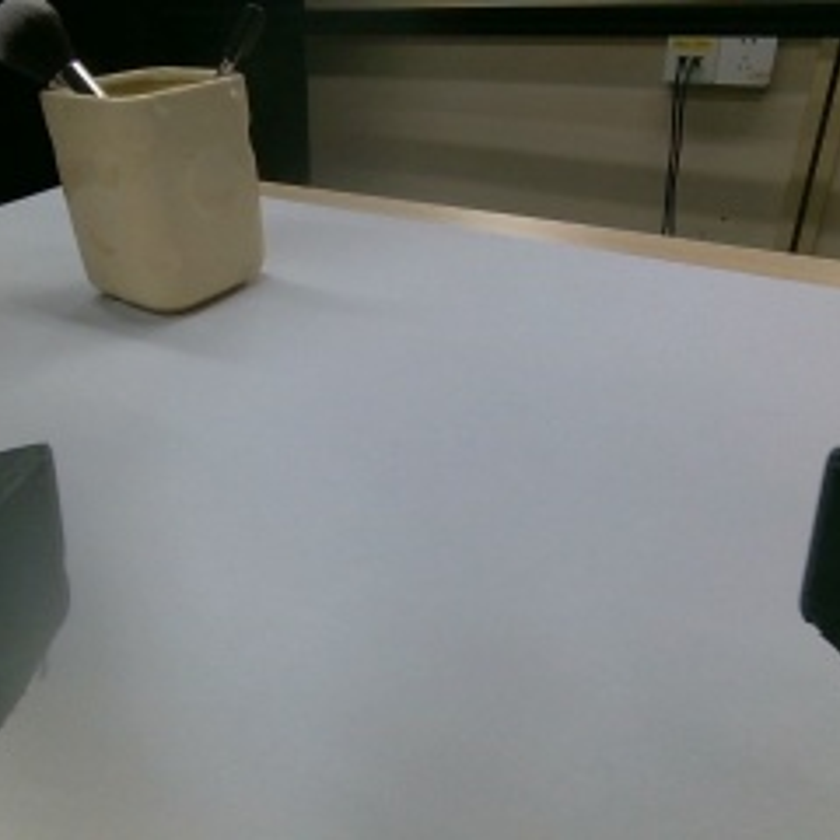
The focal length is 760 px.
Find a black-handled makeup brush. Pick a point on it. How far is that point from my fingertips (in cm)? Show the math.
Where the fingertips would meet: at (422, 463), depth ~ 11.2 cm
Black-handled makeup brush: at (15, 40), depth ~ 35.3 cm
Forward = object depth - fingertip depth = 35.3 - 11.2 = 24.1 cm
Right of the fingertips ~ -17.1 cm
Down from the fingertips ~ -18.3 cm
Total distance = sqrt(forward**2 + right**2 + down**2) = sqrt(24.1**2 + (-17.1)**2 + (-18.3)**2) = 34.8 cm
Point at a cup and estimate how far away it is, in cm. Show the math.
Location: (155, 159)
Opposite edges: (66, 206), (253, 175)
Span in the image = sqrt((253 - 66)**2 + (206 - 175)**2) = 190 px
Real span ~ 9.6 cm
Depth = focal length * real span / span in the image = 760 * 9.6 / 190 = 38.4 cm
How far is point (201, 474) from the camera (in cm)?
27.7
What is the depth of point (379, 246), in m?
0.467
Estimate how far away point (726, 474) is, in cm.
25.7
